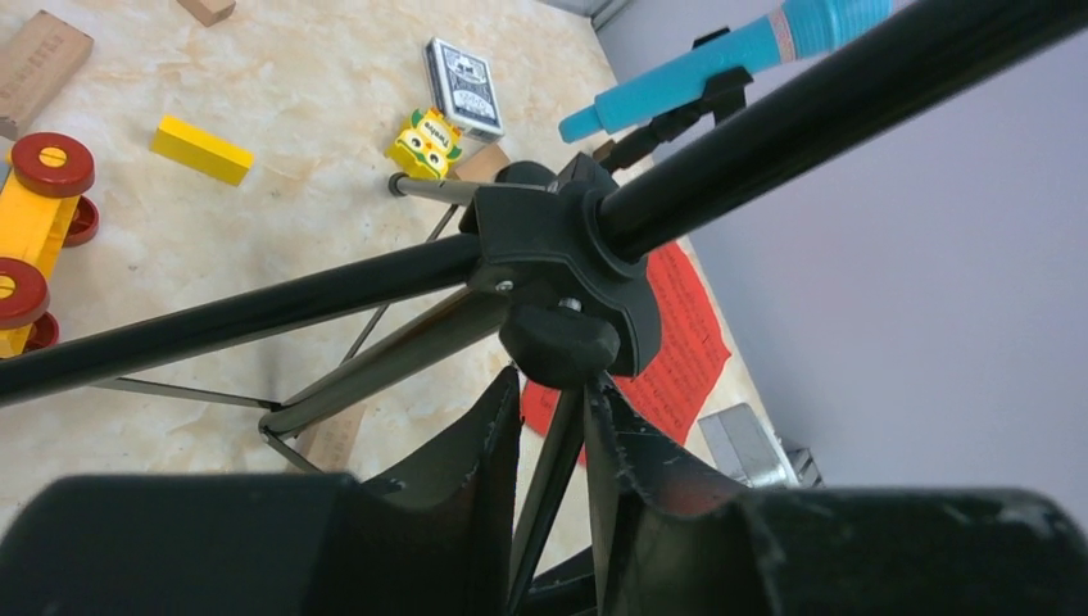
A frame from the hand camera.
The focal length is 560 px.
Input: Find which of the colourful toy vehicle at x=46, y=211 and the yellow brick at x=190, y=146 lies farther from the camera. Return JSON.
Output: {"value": "yellow brick"}
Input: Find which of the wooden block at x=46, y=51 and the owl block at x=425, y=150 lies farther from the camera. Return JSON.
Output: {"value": "owl block"}
